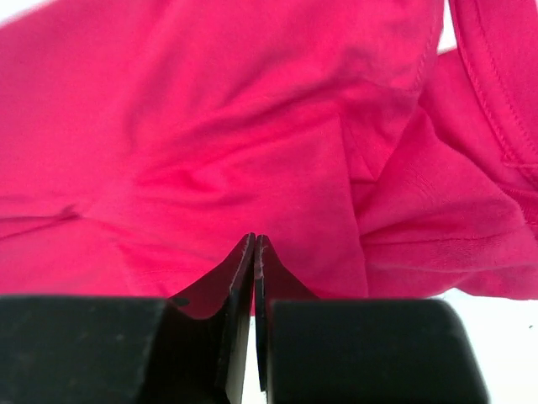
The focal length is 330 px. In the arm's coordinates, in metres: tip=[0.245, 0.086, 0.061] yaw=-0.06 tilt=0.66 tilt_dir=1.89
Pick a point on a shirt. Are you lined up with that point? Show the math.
Shirt: at (251, 126)
Going straight down, the gripper lands at: (273, 223)
Gap right in the picture ≈ -0.013 m
Gap up in the picture ≈ 0.049 m
Picture right, in the arm's axes = (cos(yaw), sin(yaw)) = (cos(-0.06), sin(-0.06)) = (0.998, -0.060)
Picture up, in the arm's axes = (-sin(yaw), cos(yaw)) = (0.060, 0.998)
Move = gap right × picture right + gap up × picture up = -0.013 × (0.998, -0.060) + 0.049 × (0.060, 0.998) = (-0.010, 0.050) m
New position = tip + move = (0.245, 0.086) + (-0.010, 0.050) = (0.235, 0.136) m
Length of the move = √((-0.010)² + 0.050²) = 0.051 m
Lined up (within 0.02 m)? 0.051 ≥ 0.02, so no
